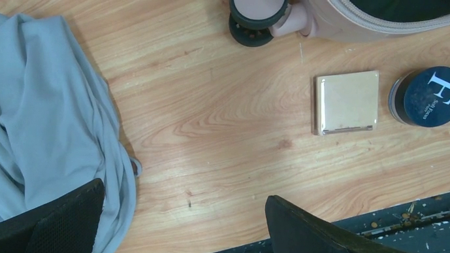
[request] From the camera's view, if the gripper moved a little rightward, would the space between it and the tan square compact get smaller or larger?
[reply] Smaller
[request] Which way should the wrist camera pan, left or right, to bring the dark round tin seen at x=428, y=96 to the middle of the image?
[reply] Right
